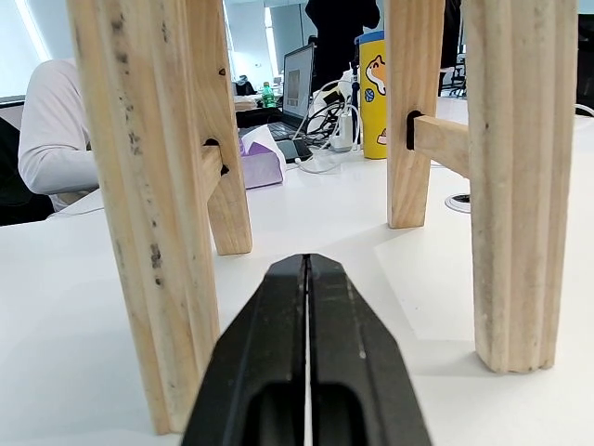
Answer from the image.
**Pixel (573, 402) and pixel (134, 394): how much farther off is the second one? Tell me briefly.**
Roughly 1.5 inches farther from the camera.

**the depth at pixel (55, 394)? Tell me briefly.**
Roughly 6.9 inches.

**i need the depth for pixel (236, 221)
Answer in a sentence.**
That's 11.0 inches.

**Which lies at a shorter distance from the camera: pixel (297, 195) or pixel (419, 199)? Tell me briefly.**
Pixel (419, 199), it seems.

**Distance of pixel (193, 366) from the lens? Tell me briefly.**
4.9 inches.

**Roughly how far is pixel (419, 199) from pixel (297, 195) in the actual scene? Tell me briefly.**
Close to 8.1 inches.

